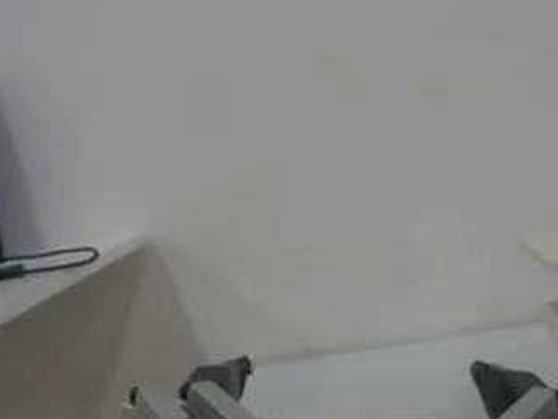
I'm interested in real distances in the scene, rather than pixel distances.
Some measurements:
dist the point at (253, 321) to the point at (289, 102)? A rough figure will do. Roughly 289 millimetres.
Find the distance between the point at (196, 184) and the camera. A rough figure will do. Roughly 737 millimetres.
How far is the point at (62, 320) from where the picture was taken? A rough figure will do. Roughly 808 millimetres.
Tell me the distance between the camera and the point at (443, 188). A rough figure will do. Roughly 676 millimetres.
